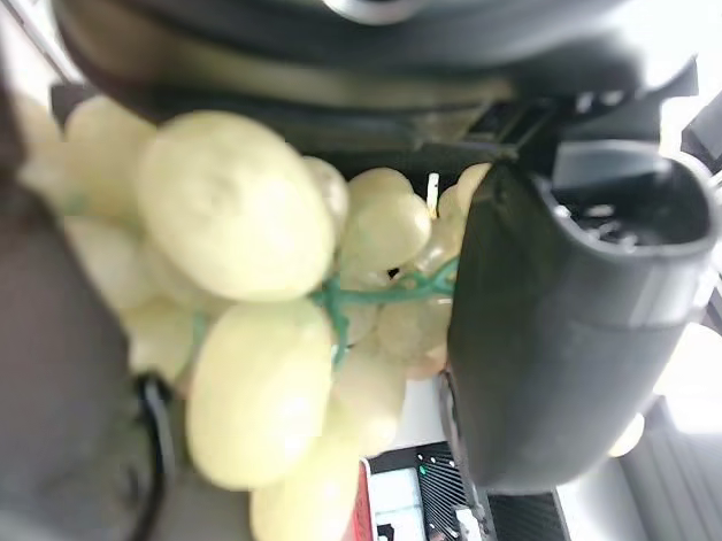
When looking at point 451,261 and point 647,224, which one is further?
point 451,261

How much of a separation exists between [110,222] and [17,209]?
19 millimetres

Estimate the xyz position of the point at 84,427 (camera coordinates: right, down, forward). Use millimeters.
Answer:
(-42, 24, 53)

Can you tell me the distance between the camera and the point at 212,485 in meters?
0.063

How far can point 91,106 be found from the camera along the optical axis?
7.0 cm

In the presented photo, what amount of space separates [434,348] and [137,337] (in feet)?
0.213

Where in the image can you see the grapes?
[232,215]

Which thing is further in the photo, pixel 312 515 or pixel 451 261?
pixel 451 261

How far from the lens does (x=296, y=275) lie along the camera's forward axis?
2.46 inches

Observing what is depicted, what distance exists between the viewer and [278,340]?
6.1 cm

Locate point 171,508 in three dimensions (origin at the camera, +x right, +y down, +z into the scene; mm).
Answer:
(-33, 42, 60)

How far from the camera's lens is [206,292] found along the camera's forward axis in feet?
0.238

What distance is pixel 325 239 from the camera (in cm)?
6.5

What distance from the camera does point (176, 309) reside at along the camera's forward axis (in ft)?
0.250

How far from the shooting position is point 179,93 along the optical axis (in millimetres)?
52

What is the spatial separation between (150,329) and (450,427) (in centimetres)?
7.1
